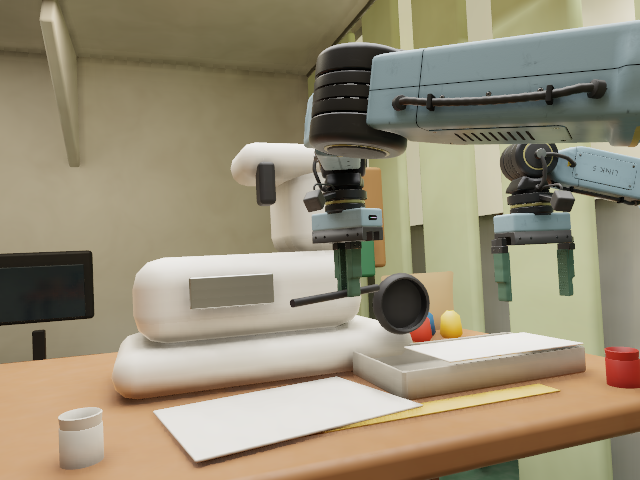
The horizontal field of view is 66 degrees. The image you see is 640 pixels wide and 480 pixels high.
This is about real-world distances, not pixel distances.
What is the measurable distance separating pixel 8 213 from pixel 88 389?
3.427 metres

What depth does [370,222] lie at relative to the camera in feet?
2.388

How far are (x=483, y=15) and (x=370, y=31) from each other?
830 mm

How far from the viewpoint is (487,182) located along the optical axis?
2.377 m

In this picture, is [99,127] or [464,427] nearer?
[464,427]

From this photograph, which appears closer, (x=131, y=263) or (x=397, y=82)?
(x=397, y=82)

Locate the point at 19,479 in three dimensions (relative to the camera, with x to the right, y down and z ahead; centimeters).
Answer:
(-35.8, 28.5, 58.8)

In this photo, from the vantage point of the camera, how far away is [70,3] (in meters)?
3.202

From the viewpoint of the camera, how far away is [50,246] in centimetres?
388.1

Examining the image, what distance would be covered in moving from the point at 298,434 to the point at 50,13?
3263mm

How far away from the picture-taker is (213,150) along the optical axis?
170.92 inches

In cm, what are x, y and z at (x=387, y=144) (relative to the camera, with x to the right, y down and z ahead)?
(6.0, -8.5, 44.1)

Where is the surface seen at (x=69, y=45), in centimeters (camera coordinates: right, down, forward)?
(-183.7, -142.6, 362.2)

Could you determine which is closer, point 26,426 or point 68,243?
point 26,426

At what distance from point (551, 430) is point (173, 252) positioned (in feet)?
12.560

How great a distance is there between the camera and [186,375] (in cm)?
90.3

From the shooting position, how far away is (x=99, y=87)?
405.5 cm

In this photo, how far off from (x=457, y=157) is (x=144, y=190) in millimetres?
2827

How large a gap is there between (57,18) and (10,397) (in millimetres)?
2931

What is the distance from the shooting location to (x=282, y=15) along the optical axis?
3495 mm

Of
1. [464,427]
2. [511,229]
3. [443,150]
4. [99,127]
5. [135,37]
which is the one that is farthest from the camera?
[99,127]

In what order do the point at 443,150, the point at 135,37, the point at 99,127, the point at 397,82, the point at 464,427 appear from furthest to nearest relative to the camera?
1. the point at 99,127
2. the point at 135,37
3. the point at 443,150
4. the point at 464,427
5. the point at 397,82

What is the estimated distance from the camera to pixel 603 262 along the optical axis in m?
1.825
